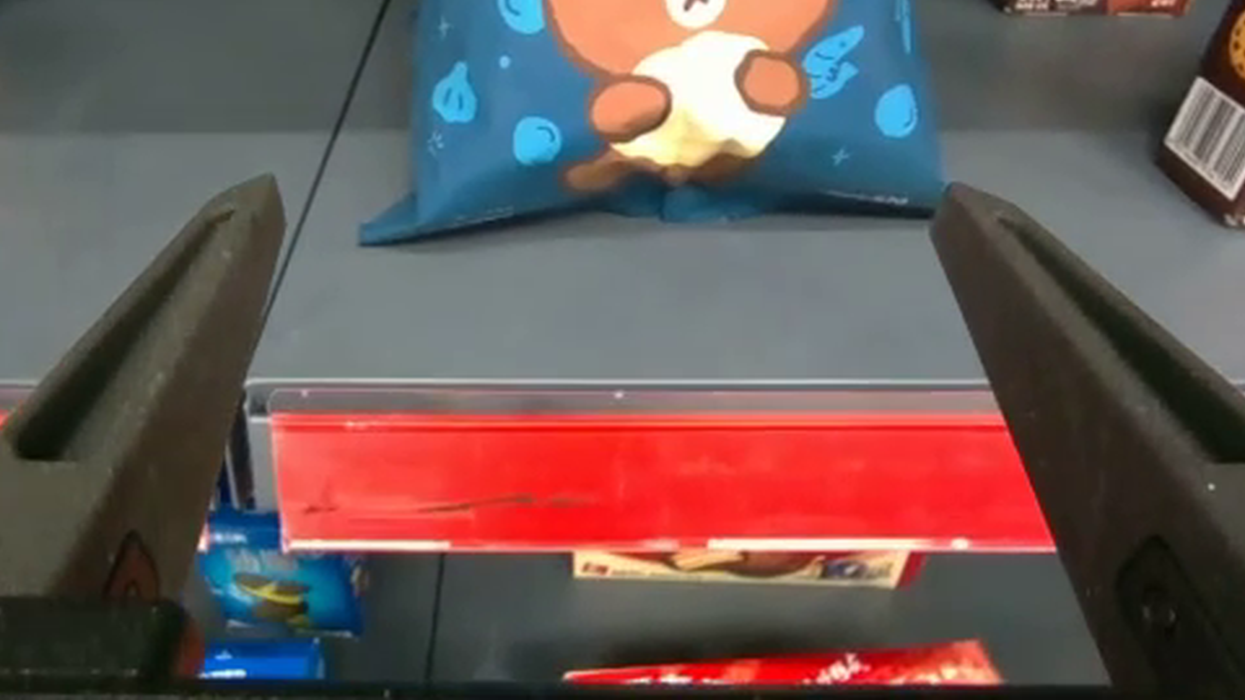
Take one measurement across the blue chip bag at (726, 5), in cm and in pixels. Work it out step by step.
True size: about 15.0 cm
Opposite edges: (421, 5), (909, 5)
Size in pixels = 909 - 421 = 488 px
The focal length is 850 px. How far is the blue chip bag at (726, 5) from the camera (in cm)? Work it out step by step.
Depth = focal length * true size / size in pixels = 850 * 15.0 / 488 = 26.1 cm
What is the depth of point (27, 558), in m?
0.07
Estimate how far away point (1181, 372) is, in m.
0.09
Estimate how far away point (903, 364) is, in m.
0.24
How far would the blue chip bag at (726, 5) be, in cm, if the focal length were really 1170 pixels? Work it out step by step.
Depth = focal length * true size / size in pixels = 1170 * 15.0 / 488 = 36.0 cm
